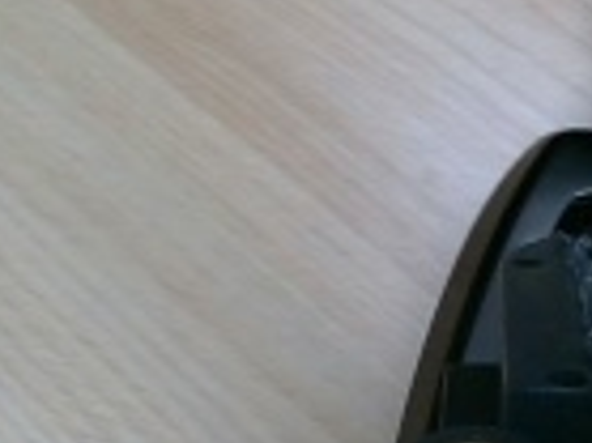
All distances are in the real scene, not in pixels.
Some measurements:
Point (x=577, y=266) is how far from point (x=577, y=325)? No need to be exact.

0.01 meters.

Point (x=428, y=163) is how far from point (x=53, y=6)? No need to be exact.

0.07 meters.

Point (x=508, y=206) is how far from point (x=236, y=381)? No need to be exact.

0.04 meters.

